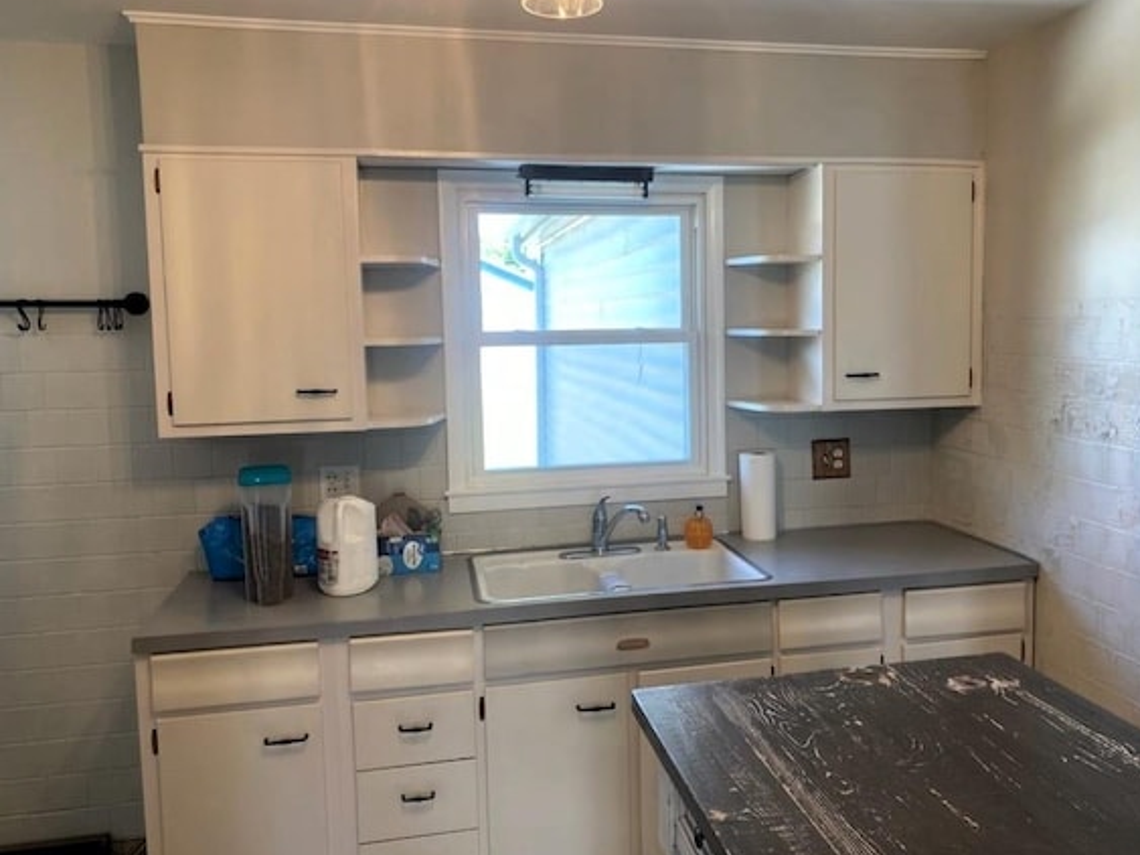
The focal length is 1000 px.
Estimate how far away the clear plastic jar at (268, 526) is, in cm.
264.3
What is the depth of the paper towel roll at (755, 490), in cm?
319.3
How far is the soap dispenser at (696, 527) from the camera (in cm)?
313.7
